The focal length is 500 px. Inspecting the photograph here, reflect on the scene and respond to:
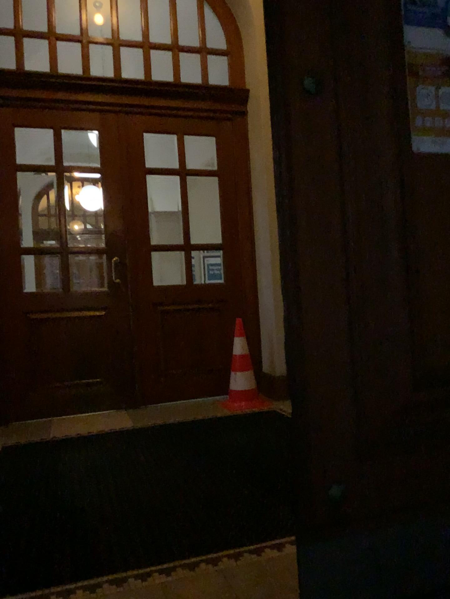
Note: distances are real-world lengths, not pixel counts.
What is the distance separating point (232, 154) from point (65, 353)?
2378mm

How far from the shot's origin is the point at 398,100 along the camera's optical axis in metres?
1.41

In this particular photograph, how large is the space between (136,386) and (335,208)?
339 centimetres

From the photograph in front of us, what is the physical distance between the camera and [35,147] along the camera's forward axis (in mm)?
4223

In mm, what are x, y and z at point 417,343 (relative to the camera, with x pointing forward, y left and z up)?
(1383, -538, -142)

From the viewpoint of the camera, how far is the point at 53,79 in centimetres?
423

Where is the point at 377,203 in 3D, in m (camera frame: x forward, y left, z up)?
(1.38, -0.43, 0.25)

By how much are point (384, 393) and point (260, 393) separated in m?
3.32

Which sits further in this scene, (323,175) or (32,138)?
(32,138)

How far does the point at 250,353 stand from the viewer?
187 inches

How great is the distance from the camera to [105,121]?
4.38 meters

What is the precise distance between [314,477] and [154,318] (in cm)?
332

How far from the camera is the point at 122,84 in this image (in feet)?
14.4

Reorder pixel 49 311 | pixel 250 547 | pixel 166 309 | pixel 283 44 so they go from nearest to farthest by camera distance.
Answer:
pixel 283 44, pixel 250 547, pixel 49 311, pixel 166 309

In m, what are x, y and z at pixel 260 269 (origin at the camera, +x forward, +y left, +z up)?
(4.61, -0.34, 0.22)

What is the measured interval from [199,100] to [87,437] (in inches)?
122

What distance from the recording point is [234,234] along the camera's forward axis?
4688mm

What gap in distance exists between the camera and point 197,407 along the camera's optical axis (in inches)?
168

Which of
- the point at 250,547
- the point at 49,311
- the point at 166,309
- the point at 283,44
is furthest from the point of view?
the point at 166,309

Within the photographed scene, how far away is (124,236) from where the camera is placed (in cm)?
441

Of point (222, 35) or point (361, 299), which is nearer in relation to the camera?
point (361, 299)

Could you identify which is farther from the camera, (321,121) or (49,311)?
(49,311)

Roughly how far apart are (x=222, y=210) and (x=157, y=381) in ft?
5.64
